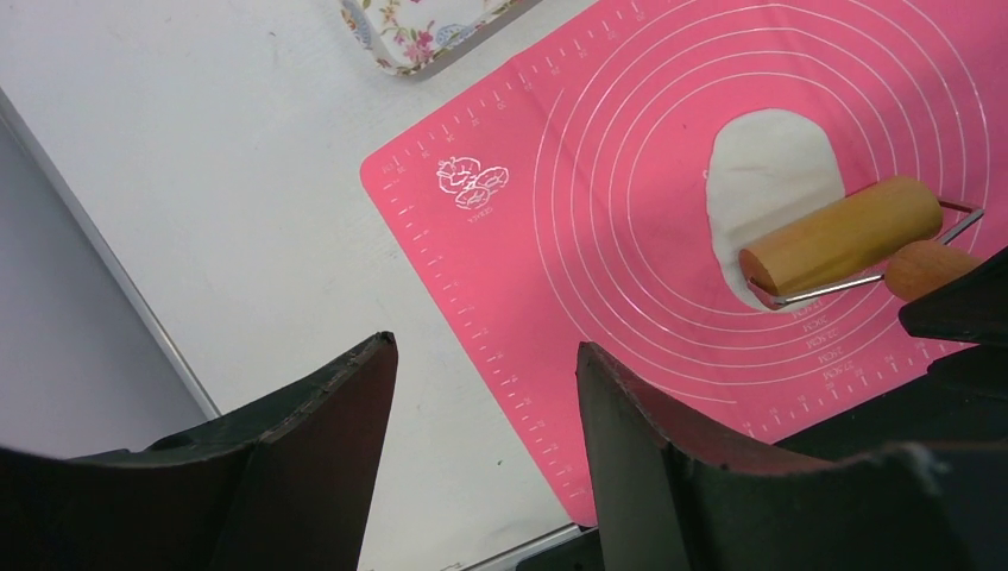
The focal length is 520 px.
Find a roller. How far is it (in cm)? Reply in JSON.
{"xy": [876, 226], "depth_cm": 26.1}
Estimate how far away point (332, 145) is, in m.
0.34
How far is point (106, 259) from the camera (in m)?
0.38
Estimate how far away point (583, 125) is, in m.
0.32
